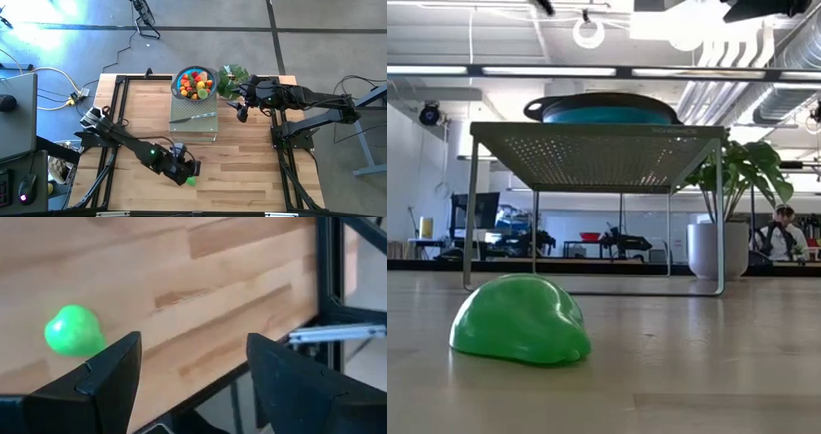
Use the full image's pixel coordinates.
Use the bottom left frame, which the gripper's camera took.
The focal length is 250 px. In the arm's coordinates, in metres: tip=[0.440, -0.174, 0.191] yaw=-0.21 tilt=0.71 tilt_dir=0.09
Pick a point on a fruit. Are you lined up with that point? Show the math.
Fruit: at (73, 330)
Going straight down, the gripper lands at: (71, 300)
Error right in the image ≈ -0.006 m
Error up in the image ≈ -0.024 m
Image right, in the arm's axes = (cos(yaw), sin(yaw)) = (cos(-0.21), sin(-0.21)) = (0.978, -0.208)
Image up, in the arm's axes = (-sin(yaw), cos(yaw)) = (0.208, 0.978)
Move = error right × image right + error up × image up = -0.006 × (0.978, -0.208) + (-0.024) × (0.208, 0.978) = (-0.011, -0.022) m
New position = tip + move = (0.440, -0.174) + (-0.011, -0.022) = (0.429, -0.196) m
Distance to move = √((-0.011)² + (-0.022)²) = 0.025 m
Lined up (within 0.02 m)? 0.025 ≥ 0.02, so no
